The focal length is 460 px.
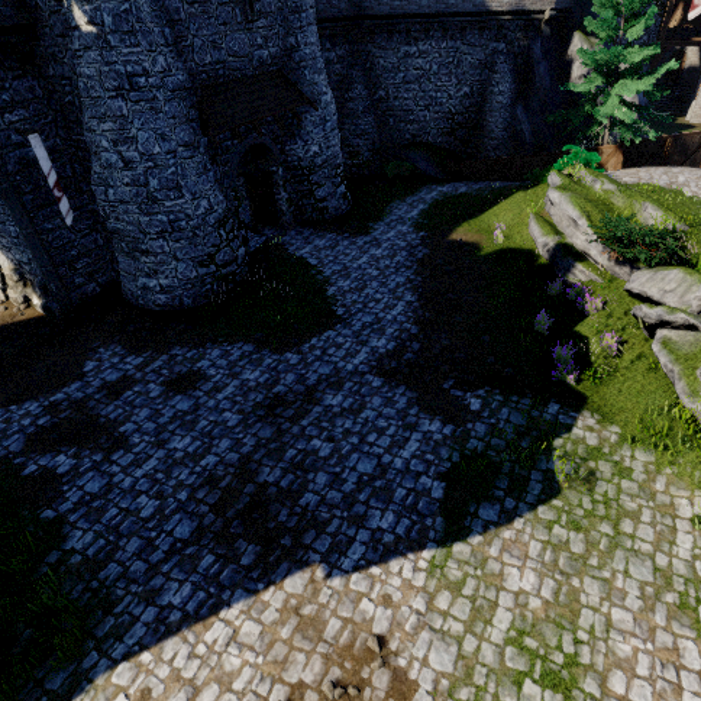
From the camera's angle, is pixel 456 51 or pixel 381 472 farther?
pixel 456 51

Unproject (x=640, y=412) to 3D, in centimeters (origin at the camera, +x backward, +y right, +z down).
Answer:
(-1077, 699, 146)

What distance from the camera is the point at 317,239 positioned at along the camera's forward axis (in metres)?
20.7

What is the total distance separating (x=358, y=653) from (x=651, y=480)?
22.4 feet

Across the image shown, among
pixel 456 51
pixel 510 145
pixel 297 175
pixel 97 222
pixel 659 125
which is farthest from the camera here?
pixel 659 125

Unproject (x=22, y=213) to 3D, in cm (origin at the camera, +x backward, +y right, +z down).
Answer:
(-1491, -1012, -430)

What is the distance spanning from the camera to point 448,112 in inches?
1050

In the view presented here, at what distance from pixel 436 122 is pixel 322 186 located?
1031 cm

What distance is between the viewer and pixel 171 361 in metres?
14.5

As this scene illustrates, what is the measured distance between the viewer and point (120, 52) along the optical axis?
12760mm

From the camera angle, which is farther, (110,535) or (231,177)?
(231,177)

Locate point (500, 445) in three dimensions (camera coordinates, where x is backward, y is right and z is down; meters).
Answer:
(-10.59, 3.48, 2.16)

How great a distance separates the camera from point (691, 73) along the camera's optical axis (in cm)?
3751

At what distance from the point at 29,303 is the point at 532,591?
62.7 ft

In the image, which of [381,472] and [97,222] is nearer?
[381,472]

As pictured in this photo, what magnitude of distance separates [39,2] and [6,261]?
8678 mm

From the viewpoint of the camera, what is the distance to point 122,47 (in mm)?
12695

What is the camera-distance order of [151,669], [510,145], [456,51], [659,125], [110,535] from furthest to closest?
[659,125] → [510,145] → [456,51] → [110,535] → [151,669]

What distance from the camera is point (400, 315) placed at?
15.5 metres

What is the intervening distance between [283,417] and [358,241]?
34.7 ft

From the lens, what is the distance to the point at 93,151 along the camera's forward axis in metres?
14.6

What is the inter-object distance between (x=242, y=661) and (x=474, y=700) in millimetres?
3637

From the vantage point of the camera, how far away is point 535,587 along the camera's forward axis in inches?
322
